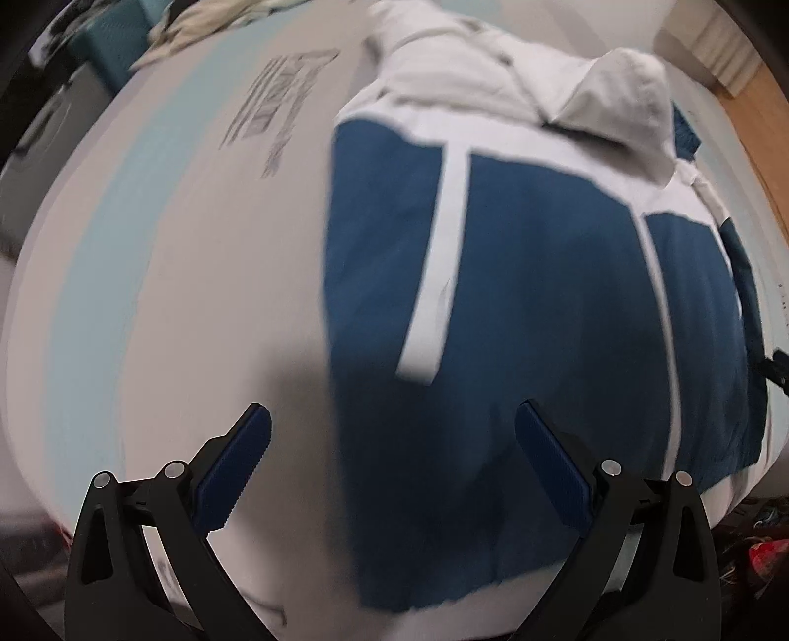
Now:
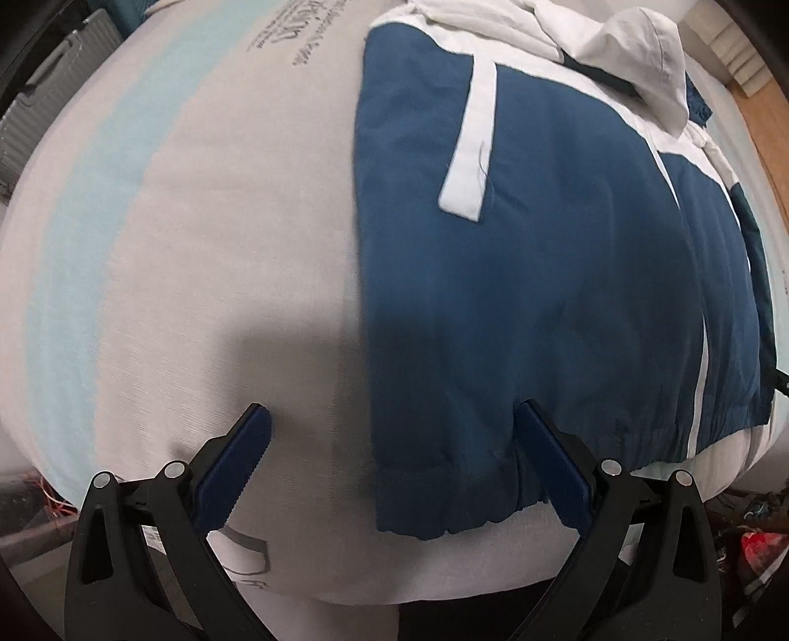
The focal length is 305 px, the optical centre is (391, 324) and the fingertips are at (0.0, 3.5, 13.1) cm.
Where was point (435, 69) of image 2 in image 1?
[403, 176]
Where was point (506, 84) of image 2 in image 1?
[478, 180]
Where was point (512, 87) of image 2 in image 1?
[484, 181]
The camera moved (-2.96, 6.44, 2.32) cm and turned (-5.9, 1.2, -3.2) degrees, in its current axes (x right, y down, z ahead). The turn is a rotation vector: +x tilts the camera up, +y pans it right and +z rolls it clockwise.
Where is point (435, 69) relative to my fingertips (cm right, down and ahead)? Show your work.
In image 1: (403, 176)
Lens distortion: too large to triangulate
Depth ~ 14.5 cm
Right of the camera ~ 2.9 cm
Down from the camera ~ -16.7 cm
From the fingertips = (right, down, depth) - fingertips = (2.9, -16.7, 14.5) - (0.0, 3.5, 13.1) = (2.9, -20.2, 1.4) cm
Would the fingertips close on that exact spot? no
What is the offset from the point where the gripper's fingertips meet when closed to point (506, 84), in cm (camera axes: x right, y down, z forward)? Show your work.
In image 1: (478, 180)
Lens distortion: too large to triangulate
Depth ~ 15.0 cm
Right of the camera ~ 8.0 cm
Down from the camera ~ -16.7 cm
From the fingertips = (right, down, depth) - fingertips = (8.0, -16.7, 15.0) - (0.0, 3.5, 13.1) = (8.0, -20.2, 1.9) cm
Would the fingertips close on that exact spot? no
